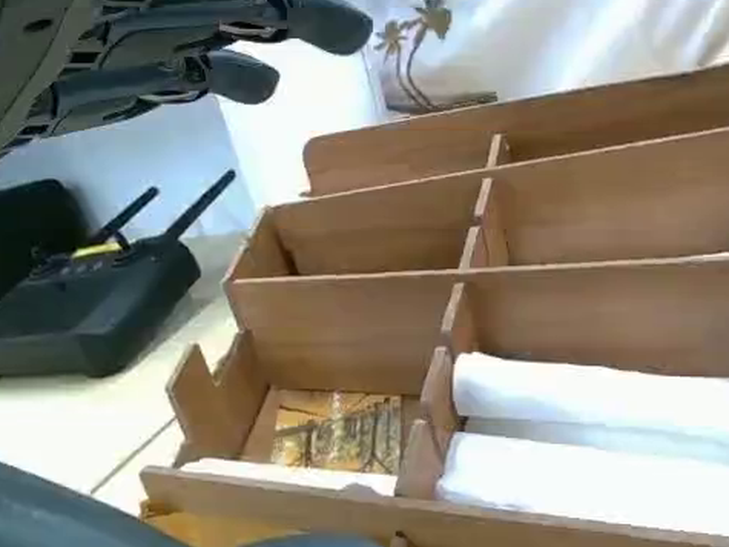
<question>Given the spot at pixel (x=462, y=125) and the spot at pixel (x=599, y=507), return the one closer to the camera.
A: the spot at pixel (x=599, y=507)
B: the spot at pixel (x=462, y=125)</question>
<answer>A</answer>
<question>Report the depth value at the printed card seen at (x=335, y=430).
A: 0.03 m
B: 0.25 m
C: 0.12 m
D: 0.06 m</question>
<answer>B</answer>
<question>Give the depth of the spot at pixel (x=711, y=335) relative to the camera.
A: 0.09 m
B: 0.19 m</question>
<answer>B</answer>
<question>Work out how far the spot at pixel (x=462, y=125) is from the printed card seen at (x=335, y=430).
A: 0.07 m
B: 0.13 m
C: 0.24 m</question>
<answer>B</answer>
